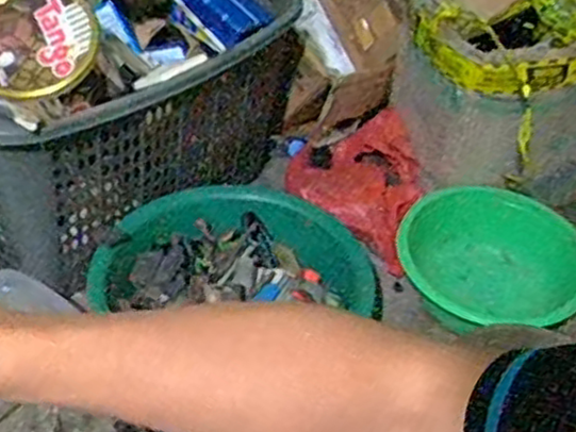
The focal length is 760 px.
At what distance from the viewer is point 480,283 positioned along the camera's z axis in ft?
3.540

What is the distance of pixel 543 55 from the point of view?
1.000 metres

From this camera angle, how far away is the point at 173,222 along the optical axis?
105.0 cm

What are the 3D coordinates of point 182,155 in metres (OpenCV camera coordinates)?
(-0.144, -0.082, 1.043)

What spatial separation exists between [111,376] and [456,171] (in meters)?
0.830

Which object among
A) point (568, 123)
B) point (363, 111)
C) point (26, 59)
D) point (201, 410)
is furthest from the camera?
point (363, 111)

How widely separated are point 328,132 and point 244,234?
0.297m

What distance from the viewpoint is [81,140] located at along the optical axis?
919 mm

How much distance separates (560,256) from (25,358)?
35.87 inches

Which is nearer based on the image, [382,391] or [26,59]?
[382,391]

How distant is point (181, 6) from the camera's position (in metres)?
1.097

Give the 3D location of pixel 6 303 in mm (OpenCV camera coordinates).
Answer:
(-382, 120, 1043)

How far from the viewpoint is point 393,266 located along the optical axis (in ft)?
3.597

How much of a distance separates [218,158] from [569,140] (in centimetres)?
52.5

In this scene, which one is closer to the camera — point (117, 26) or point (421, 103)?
point (117, 26)

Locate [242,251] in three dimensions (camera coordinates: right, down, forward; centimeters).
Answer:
(-6.3, 4.9, 105.2)

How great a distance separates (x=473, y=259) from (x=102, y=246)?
519 mm

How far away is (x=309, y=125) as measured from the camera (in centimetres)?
126.9

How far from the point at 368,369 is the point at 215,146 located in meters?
0.750

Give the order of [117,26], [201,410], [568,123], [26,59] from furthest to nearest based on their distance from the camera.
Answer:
1. [568,123]
2. [117,26]
3. [26,59]
4. [201,410]

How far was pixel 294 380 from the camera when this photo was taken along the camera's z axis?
38.5 centimetres

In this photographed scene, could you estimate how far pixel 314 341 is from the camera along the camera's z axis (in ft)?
1.298

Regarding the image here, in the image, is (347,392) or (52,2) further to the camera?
(52,2)
